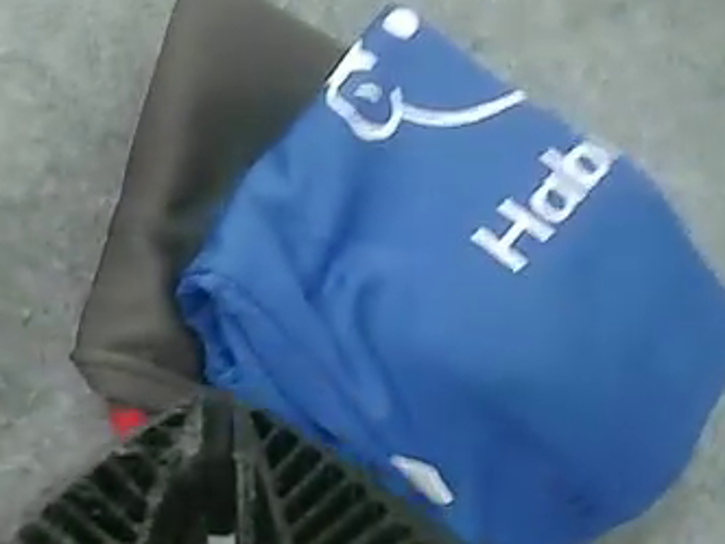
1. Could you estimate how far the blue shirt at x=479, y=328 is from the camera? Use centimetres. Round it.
The camera is 30 centimetres from the blue shirt at x=479, y=328.
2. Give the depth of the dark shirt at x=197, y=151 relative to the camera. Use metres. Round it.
About 0.31 metres.
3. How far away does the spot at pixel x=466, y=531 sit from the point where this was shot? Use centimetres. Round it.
Looks like 30 centimetres.
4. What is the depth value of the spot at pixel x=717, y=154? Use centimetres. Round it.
44 centimetres.
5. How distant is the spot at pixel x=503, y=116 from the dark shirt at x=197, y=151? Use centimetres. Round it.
About 10 centimetres, straight-line.
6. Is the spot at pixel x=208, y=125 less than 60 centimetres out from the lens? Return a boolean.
True
